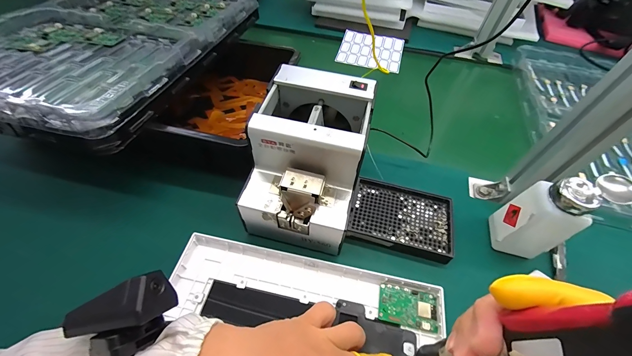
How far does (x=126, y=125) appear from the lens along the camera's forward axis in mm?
333

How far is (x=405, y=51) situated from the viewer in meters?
0.69

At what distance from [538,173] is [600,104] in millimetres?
99

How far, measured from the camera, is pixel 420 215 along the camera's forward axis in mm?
382

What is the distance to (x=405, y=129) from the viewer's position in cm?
71.6

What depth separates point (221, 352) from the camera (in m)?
0.18

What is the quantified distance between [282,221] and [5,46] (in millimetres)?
586

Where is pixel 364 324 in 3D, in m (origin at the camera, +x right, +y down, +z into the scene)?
(0.053, 0.160, 0.297)

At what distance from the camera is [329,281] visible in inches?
12.86

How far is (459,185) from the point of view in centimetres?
43.0

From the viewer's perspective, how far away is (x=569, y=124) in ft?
1.03

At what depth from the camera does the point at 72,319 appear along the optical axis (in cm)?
18.8

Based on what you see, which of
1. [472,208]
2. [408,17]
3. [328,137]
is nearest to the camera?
[328,137]

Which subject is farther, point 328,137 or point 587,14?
point 587,14

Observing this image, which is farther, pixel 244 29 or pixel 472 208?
pixel 244 29

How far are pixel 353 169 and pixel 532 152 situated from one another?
0.855 ft

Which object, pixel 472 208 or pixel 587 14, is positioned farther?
pixel 587 14

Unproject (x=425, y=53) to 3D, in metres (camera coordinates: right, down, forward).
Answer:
(0.281, -0.319, 0.701)

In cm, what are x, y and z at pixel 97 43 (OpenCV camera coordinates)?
(-39.1, -24.1, 48.8)

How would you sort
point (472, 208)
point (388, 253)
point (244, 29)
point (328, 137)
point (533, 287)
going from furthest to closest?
point (244, 29), point (472, 208), point (388, 253), point (328, 137), point (533, 287)

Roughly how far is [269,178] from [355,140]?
115 mm

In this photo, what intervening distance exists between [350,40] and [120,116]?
585 mm

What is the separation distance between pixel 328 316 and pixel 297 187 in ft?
0.42
